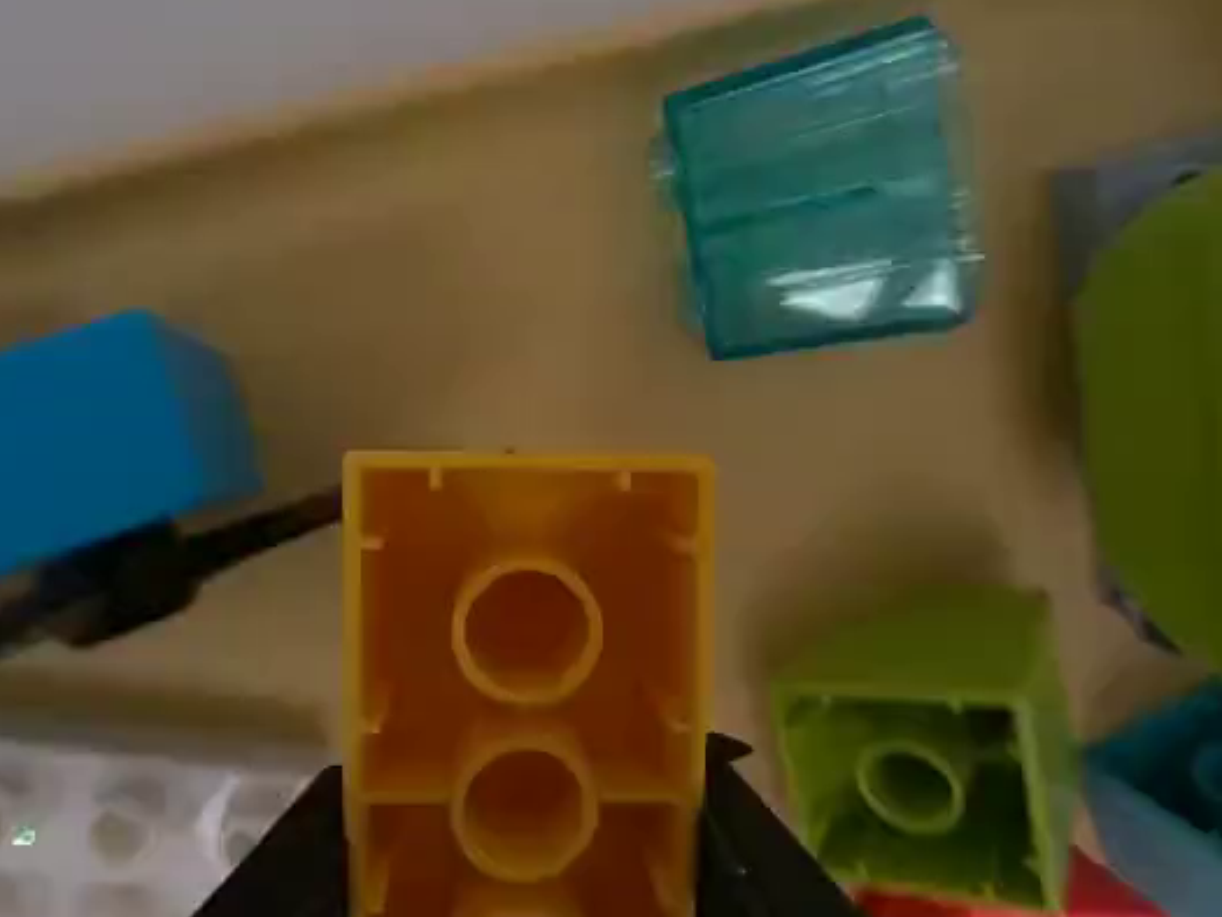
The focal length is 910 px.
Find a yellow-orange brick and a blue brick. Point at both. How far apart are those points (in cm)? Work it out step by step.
Yellow-orange brick: at (527, 706), depth ~ 8.6 cm
Blue brick: at (33, 452), depth ~ 9.0 cm
Offset in the image plane ~ 5.5 cm
Depth offset = 9.0 - 8.6 = 0.4 cm
Total distance = sqrt(offset in the image plane**2 + depth offset**2) = sqrt(5.5**2 + 0.4**2) = 5.5 cm
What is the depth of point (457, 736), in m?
0.086
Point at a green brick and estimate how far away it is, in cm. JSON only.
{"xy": [932, 750], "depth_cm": 11.4}
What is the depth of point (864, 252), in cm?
10.7
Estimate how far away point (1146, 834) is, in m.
0.138
